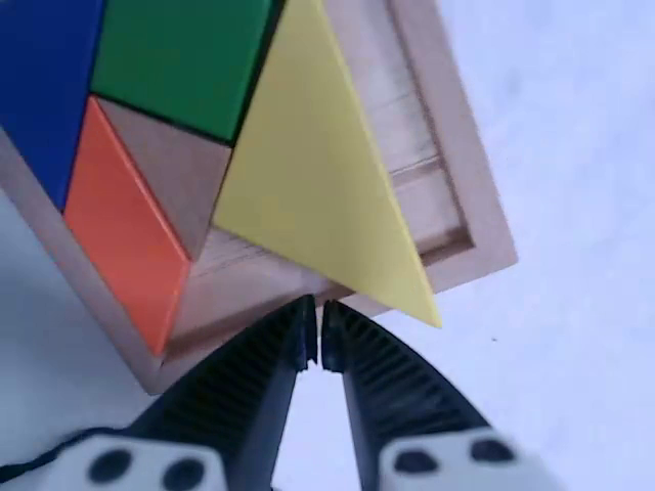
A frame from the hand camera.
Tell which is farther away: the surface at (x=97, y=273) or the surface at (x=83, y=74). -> surface at (x=97, y=273)
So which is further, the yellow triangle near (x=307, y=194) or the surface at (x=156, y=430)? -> yellow triangle near (x=307, y=194)
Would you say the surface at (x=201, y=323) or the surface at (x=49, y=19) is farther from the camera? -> surface at (x=201, y=323)
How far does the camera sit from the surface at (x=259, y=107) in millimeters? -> 113
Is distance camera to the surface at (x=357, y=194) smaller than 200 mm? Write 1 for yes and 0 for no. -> 1
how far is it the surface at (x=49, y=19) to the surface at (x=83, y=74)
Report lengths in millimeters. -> 14
